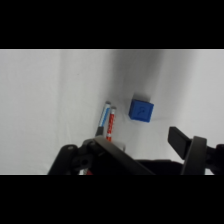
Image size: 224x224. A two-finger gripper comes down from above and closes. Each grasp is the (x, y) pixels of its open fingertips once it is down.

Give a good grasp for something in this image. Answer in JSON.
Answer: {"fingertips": [[136, 123], [144, 96]]}

